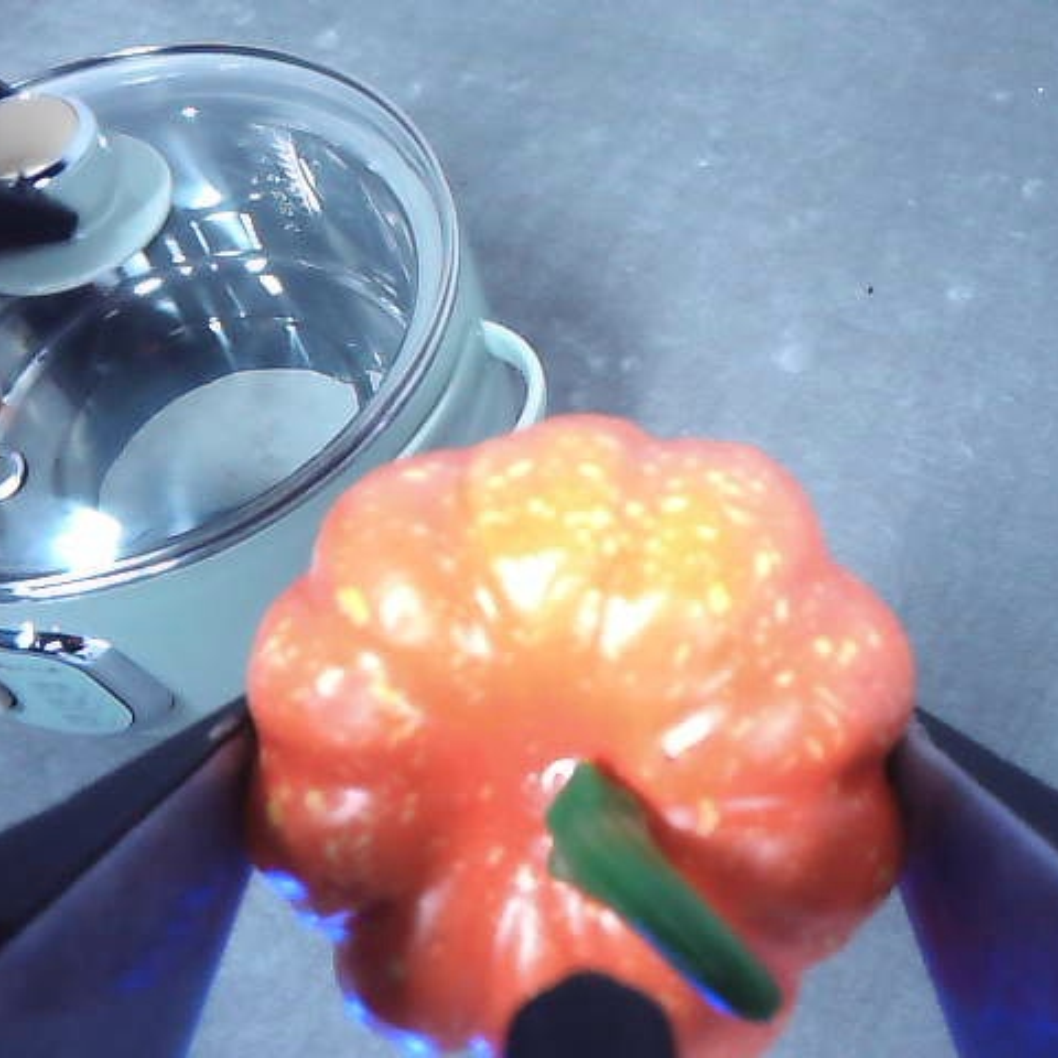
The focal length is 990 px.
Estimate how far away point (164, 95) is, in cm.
39.0
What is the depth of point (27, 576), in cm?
28.7
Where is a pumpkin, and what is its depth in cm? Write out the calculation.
Location: (578, 686)
Opposite edges: (257, 722), (889, 745)
Apparent span = √((889 - 257)² + (745 - 722)²) = 632 px
True span ≈ 6.5 cm
Distance = focal length × true span / apparent span = 990 × 6.5 / 632 = 10.2 cm
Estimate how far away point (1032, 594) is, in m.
0.400
